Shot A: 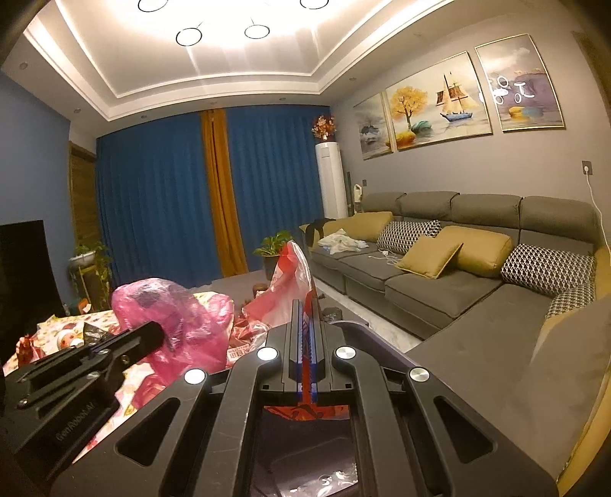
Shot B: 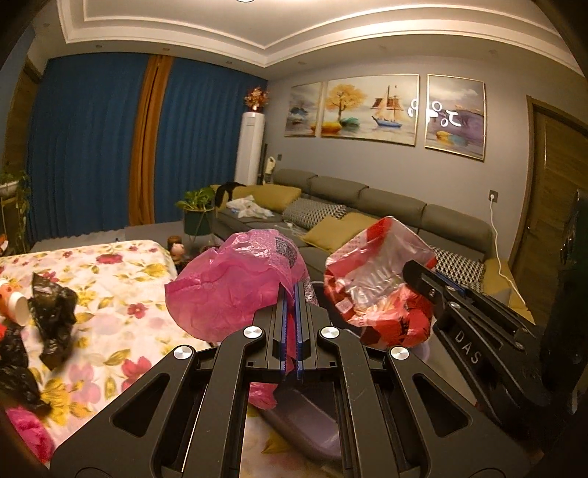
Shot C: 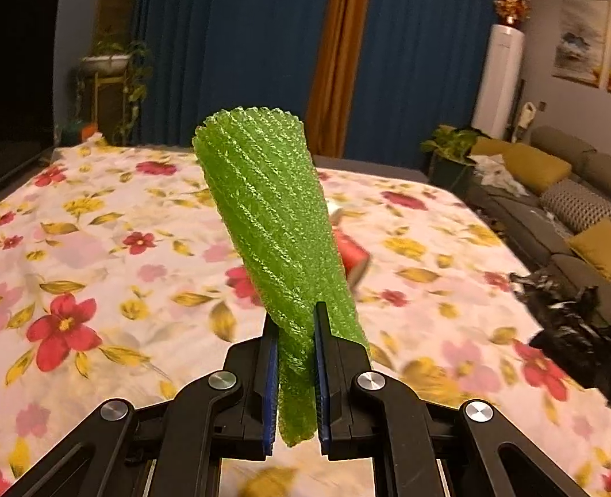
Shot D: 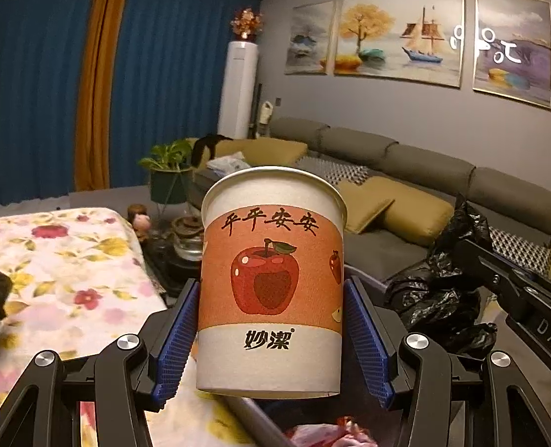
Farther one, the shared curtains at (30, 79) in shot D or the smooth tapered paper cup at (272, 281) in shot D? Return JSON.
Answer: {"answer": "shared curtains"}
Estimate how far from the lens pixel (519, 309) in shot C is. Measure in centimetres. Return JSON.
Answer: {"answer_cm": 35}
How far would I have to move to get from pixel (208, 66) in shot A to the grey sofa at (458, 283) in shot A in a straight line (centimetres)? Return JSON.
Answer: {"answer_cm": 311}
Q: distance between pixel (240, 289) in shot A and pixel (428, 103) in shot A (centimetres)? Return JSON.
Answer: {"answer_cm": 235}
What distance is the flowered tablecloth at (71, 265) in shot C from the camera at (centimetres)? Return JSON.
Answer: {"answer_cm": 29}
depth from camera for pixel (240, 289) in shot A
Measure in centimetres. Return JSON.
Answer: {"answer_cm": 163}
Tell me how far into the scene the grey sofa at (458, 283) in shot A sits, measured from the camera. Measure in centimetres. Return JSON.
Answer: {"answer_cm": 119}
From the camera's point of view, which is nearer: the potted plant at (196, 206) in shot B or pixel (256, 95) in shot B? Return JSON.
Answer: {"answer": "potted plant at (196, 206) in shot B"}
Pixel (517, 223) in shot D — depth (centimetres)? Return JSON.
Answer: {"answer_cm": 133}
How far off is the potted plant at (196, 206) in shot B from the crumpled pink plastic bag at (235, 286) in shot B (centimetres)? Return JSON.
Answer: {"answer_cm": 123}
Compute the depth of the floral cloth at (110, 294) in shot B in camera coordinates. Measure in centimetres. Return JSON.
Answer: {"answer_cm": 29}
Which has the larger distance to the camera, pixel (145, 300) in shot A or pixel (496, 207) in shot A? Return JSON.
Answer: {"answer": "pixel (496, 207) in shot A"}
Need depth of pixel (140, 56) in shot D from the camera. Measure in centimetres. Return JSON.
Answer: {"answer_cm": 244}
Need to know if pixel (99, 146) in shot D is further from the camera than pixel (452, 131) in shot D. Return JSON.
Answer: {"answer": true}
